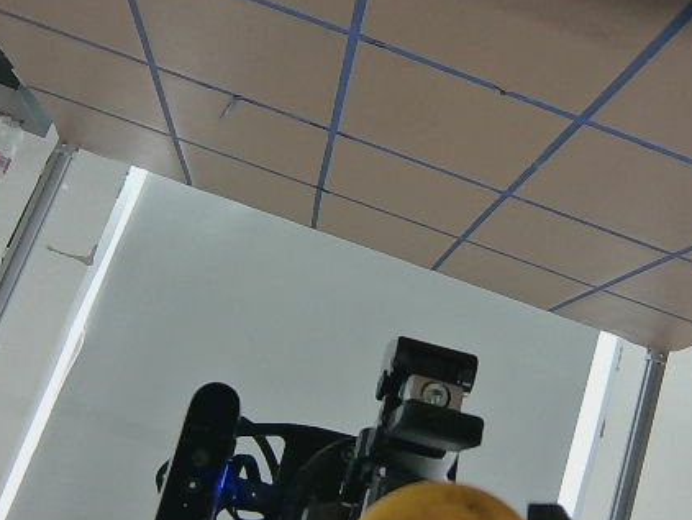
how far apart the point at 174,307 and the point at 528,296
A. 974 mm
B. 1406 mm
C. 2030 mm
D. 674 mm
B
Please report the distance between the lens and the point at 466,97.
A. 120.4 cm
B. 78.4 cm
B
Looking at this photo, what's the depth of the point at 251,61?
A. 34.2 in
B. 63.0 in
A
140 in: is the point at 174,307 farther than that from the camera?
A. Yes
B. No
B
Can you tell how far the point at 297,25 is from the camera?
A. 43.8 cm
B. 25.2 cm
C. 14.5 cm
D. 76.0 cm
D
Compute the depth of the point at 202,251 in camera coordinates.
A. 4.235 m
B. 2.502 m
B
